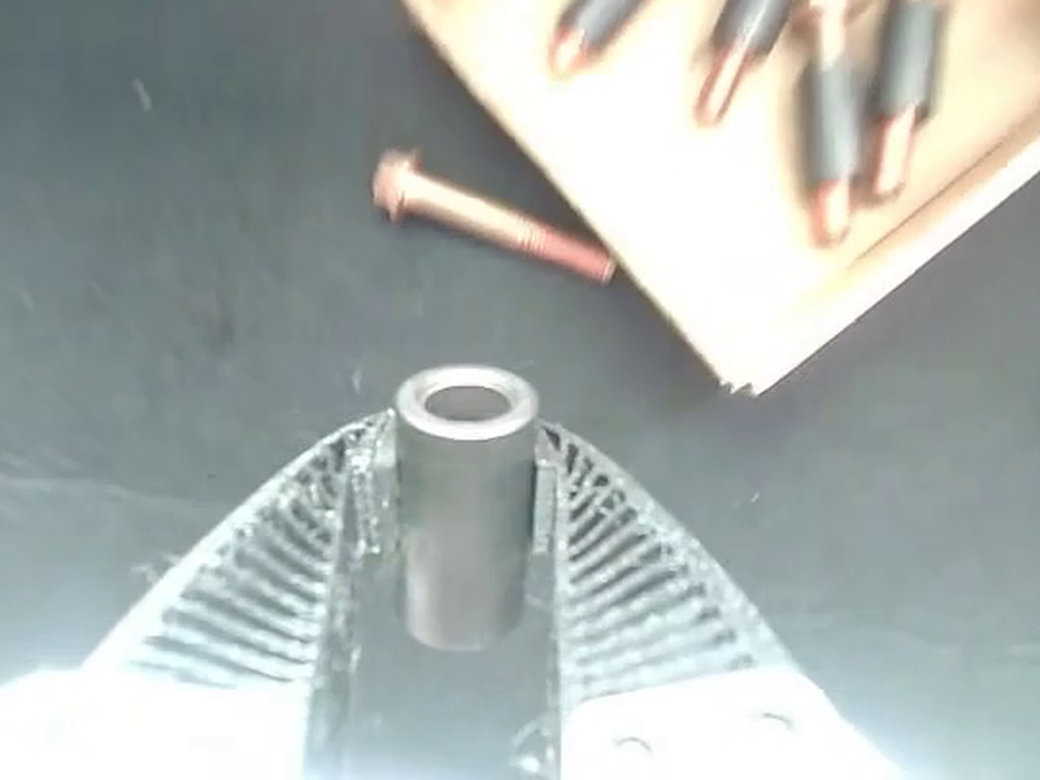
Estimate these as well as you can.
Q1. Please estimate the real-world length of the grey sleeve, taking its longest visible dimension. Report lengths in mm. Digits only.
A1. 43

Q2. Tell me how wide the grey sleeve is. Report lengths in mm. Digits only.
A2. 19

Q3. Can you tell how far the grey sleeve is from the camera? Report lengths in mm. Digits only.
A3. 122

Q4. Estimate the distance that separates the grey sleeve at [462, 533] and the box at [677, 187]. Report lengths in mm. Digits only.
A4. 162

